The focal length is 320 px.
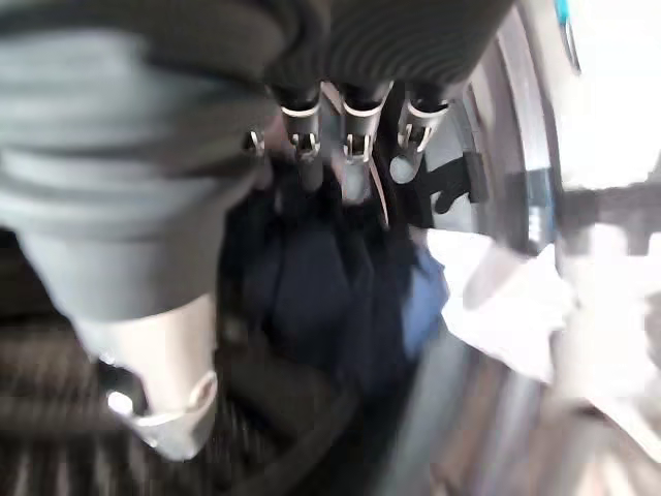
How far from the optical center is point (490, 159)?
0.852 feet

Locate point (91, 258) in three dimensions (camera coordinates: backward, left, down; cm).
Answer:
(-6.0, 4.1, -0.1)

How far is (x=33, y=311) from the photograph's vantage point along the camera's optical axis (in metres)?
0.17

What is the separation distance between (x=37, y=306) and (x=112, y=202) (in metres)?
0.16

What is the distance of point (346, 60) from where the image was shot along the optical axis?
0.06 meters

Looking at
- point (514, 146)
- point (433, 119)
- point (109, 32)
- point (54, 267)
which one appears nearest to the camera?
point (109, 32)

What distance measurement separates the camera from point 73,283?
2.48 inches

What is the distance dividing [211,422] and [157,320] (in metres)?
0.04

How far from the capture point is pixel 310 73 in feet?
0.21

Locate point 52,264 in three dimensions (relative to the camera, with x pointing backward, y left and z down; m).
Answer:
(-0.061, 0.049, 0.000)

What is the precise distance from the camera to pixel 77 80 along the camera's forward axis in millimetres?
43

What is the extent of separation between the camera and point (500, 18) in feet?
0.19

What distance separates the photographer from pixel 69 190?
5.3cm

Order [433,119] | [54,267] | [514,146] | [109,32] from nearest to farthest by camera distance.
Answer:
[109,32] → [54,267] → [433,119] → [514,146]

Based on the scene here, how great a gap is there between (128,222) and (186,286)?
18mm

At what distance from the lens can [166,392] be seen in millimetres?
74

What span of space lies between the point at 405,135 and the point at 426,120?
18 mm

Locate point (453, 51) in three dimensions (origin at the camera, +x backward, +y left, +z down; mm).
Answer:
(-63, -27, -41)

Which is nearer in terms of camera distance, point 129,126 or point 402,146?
point 129,126

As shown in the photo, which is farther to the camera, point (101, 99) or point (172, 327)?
point (172, 327)

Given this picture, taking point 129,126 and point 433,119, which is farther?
point 433,119
